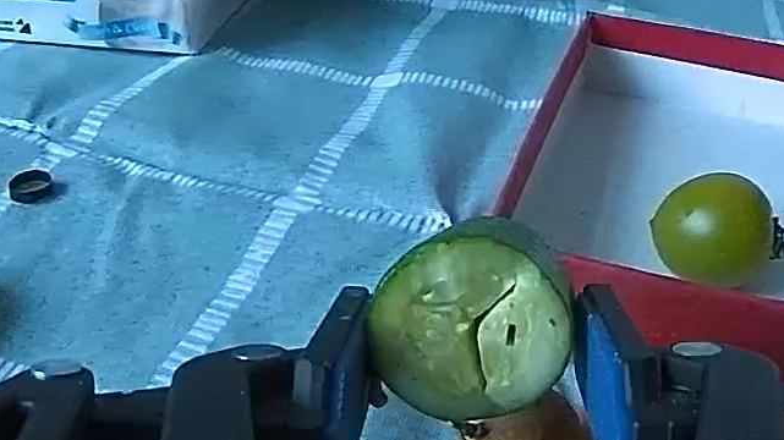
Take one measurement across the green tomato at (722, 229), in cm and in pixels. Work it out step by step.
True size ≈ 3.6 cm
Edges: (656, 252), (773, 213)
Apparent size = √((773 − 656)² + (252 − 213)²) = 123 px
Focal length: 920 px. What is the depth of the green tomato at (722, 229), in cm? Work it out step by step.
Distance = focal length × true size / apparent size = 920 × 3.6 / 123 = 26.9 cm
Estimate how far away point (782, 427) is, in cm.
8.3
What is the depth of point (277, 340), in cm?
23.2
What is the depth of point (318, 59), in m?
0.40
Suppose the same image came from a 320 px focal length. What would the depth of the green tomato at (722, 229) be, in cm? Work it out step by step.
Distance = focal length × true size / apparent size = 320 × 3.6 / 123 = 9.4 cm
